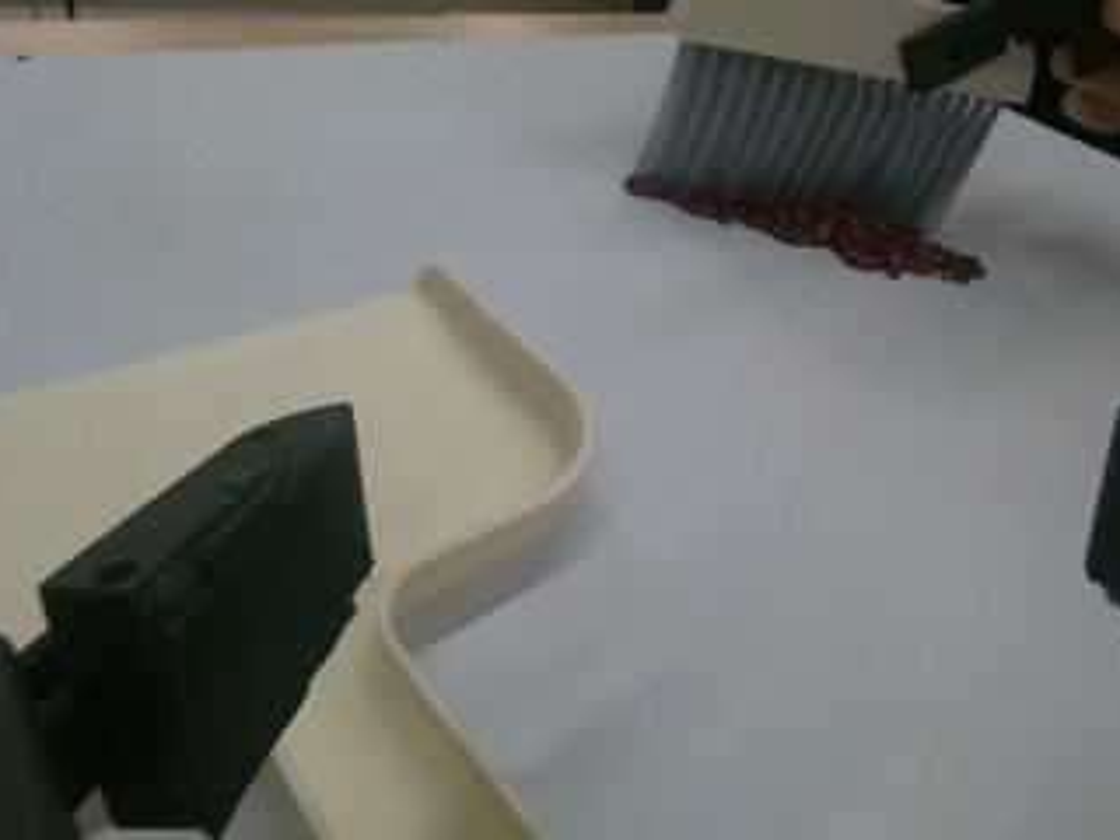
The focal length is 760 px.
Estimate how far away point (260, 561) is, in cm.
6.9
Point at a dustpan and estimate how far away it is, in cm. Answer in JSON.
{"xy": [257, 383], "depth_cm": 20.0}
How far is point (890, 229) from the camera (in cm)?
35.2
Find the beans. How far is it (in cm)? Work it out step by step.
Location: (817, 222)
Edges: (630, 175), (984, 275)
Span in the image = √((984 − 630)² + (275 − 175)²) = 368 px
Physical span ≈ 16.8 cm
Depth = focal length × physical span ÷ span in the image = 760 × 16.8 ÷ 368 = 34.7 cm
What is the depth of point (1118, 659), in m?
0.195
